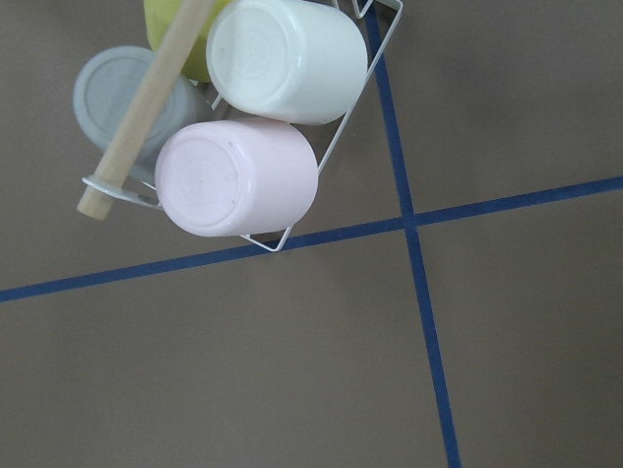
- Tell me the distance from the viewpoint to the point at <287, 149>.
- 26.2 cm
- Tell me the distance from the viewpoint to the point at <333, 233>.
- 38.4 cm
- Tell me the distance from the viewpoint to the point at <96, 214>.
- 21.9 cm
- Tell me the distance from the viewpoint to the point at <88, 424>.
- 40.1 cm
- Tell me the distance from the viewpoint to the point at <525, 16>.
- 37.3 cm
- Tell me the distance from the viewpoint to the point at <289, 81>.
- 23.1 cm
